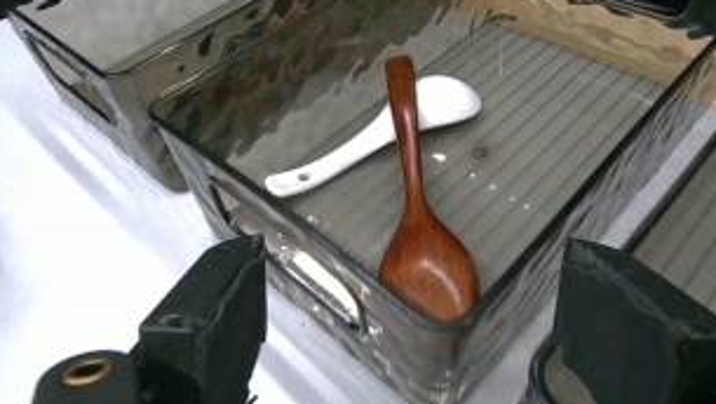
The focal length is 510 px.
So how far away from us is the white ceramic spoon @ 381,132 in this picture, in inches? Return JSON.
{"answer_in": 11.0}
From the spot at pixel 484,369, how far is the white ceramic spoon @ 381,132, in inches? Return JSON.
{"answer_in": 5.6}
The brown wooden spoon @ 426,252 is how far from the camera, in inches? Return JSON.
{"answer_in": 8.5}
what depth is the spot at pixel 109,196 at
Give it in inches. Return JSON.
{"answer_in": 11.3}
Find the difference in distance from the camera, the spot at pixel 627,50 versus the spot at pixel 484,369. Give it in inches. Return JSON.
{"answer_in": 4.9}
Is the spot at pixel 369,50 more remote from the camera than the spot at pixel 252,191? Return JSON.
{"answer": true}
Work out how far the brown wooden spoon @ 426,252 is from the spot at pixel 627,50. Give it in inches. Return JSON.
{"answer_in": 7.8}
